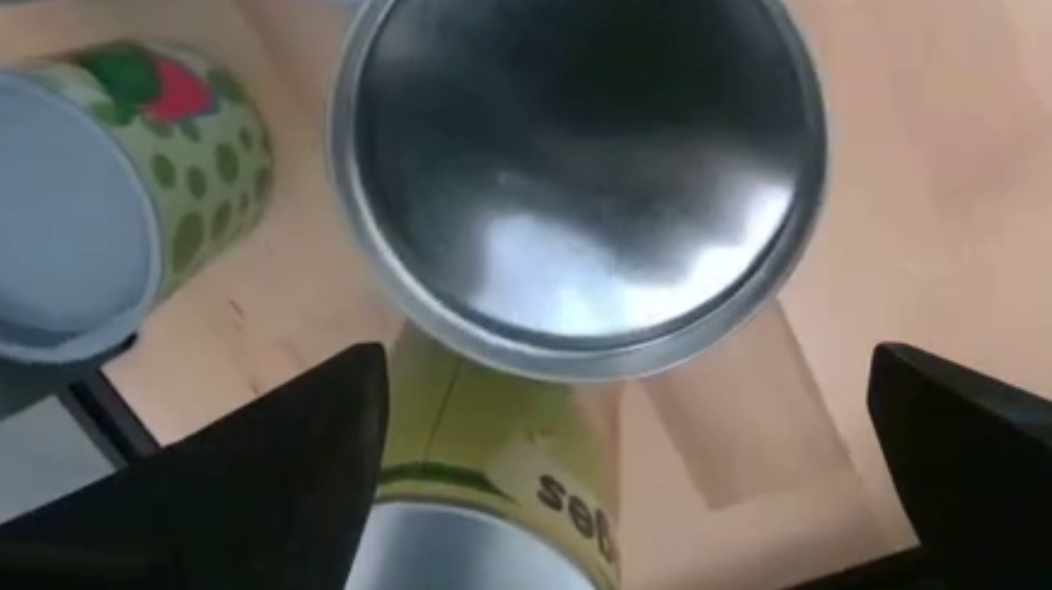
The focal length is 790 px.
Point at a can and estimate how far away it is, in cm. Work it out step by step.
Location: (66, 172)
Opposite edges: (43, 59), (92, 353)
Span in the image = √((92 − 43)² + (353 − 59)²) = 298 px
True span ≈ 6.1 cm
Depth = focal length × true span / span in the image = 790 × 6.1 / 298 = 16.2 cm
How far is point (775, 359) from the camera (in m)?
0.221
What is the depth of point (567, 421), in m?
0.155
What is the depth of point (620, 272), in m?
0.110
